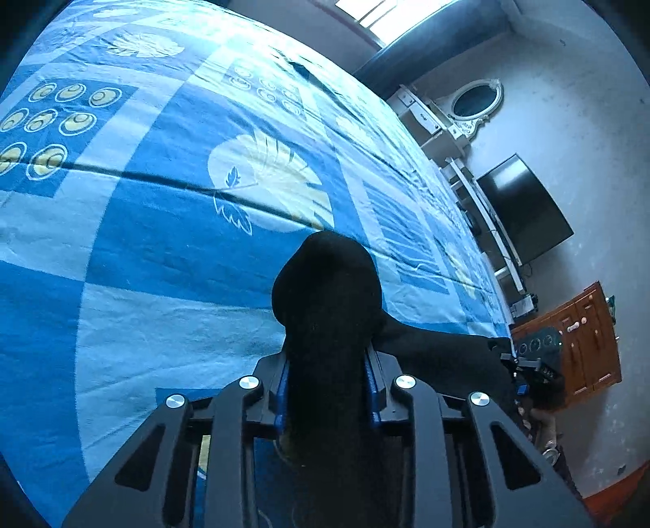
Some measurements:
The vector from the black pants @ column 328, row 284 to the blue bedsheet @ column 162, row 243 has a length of 9 centimeters.
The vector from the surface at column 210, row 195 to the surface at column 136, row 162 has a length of 6 centimeters.
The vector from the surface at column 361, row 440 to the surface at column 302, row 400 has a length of 3 centimeters.
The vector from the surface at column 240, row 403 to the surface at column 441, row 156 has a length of 255 centimeters.
